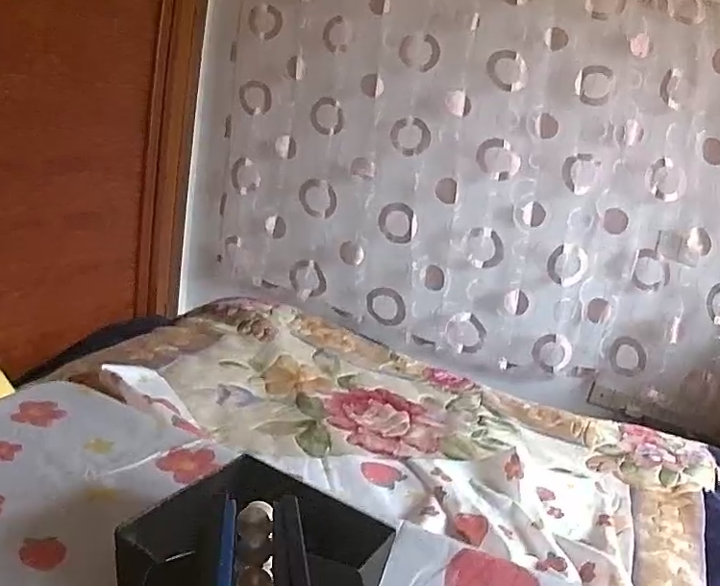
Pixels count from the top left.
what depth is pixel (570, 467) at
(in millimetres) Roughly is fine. Somewhere near 1168 millimetres.
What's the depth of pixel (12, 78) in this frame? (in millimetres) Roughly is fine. Maybe 914 millimetres.
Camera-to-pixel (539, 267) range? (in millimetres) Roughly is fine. The camera is 2067 millimetres from pixel (539, 267).
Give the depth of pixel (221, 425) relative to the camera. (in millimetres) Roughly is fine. Its depth is about 1057 millimetres.
